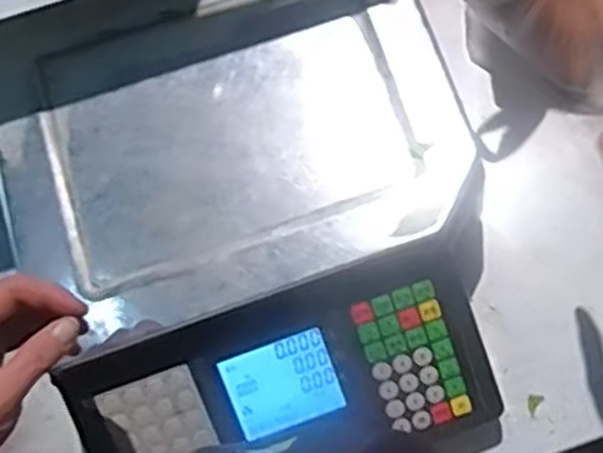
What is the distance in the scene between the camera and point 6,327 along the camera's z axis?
0.48 metres

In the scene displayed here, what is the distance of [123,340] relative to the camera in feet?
1.89

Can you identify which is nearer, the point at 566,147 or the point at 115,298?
the point at 115,298

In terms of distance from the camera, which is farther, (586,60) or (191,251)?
(586,60)

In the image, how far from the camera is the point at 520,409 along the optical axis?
25.85 inches

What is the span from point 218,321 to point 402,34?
26.1 centimetres

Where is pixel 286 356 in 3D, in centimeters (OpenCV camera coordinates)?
(-1.0, 9.9, 60.8)

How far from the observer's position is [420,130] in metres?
0.58

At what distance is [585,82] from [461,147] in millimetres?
215

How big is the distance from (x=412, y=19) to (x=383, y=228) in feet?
0.57

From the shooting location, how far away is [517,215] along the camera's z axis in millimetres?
714

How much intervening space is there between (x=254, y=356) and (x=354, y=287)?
9.4 centimetres

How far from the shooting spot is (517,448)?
2.123ft

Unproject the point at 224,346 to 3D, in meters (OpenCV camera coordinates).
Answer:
(-0.055, 0.089, 0.600)

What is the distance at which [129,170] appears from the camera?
60.9cm

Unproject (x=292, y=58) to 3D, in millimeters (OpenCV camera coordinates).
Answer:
(-6, -133, 617)

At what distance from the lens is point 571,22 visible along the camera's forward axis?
673mm

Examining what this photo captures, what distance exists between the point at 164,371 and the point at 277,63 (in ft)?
0.82

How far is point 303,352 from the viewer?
1.995 feet

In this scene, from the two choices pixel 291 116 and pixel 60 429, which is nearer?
pixel 291 116

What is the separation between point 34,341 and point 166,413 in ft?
0.59
